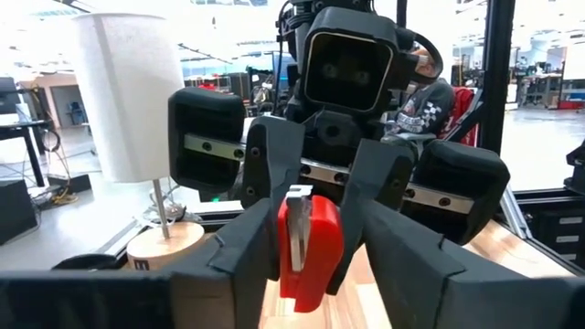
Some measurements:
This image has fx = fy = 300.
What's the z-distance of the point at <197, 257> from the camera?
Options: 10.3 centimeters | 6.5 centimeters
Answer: 6.5 centimeters
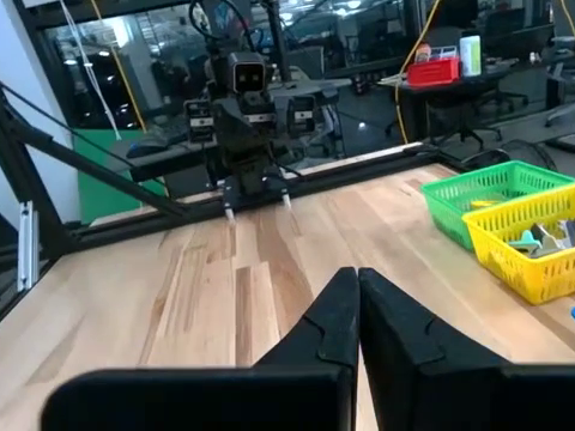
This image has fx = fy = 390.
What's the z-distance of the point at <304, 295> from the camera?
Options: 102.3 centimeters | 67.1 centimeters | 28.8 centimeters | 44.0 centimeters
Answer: 44.0 centimeters
